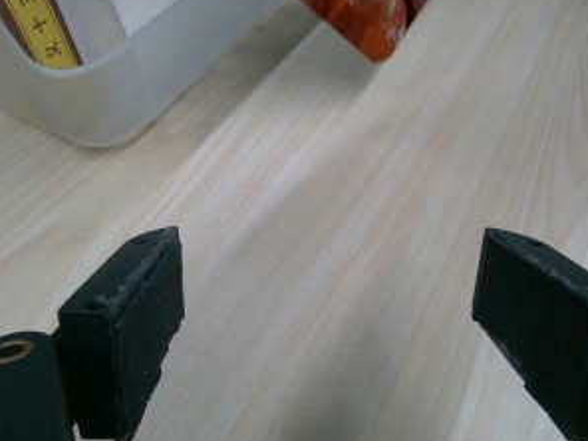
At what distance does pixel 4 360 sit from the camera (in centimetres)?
6.4

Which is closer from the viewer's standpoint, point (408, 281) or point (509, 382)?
point (509, 382)

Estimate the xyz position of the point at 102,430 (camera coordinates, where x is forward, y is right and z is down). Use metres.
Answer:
(0.070, -0.032, 0.035)

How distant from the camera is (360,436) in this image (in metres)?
0.138

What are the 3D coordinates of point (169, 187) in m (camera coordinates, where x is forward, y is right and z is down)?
(0.197, -0.057, -0.015)

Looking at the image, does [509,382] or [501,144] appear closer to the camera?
[509,382]

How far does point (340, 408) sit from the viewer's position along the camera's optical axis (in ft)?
0.468

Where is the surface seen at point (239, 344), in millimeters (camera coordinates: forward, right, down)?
(155, -20, 45)

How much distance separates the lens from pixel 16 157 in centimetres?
20.8

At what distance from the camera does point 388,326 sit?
0.158m

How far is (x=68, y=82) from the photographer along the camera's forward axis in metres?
0.163

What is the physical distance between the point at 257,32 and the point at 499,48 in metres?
0.143

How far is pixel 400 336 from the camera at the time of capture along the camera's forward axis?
6.14 inches

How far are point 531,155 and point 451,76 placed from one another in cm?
6.5

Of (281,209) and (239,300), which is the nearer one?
(239,300)

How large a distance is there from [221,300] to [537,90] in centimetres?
19.8

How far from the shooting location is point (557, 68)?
241 mm

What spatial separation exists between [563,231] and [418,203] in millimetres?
61

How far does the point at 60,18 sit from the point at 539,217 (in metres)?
0.219

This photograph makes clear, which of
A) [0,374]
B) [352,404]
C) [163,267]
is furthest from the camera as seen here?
[352,404]

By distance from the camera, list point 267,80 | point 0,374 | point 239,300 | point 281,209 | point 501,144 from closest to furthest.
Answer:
point 0,374 → point 239,300 → point 281,209 → point 501,144 → point 267,80

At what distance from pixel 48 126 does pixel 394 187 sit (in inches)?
6.46

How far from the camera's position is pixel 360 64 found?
245 millimetres
